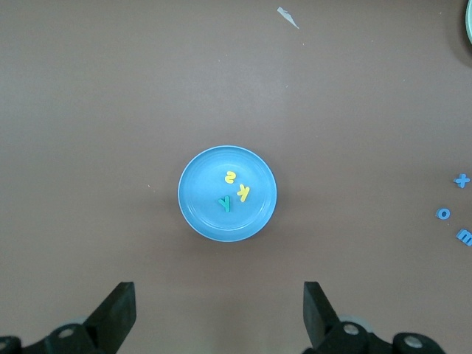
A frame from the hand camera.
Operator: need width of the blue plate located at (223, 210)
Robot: about 19.7cm
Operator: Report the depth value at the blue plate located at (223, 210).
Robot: about 59.6cm
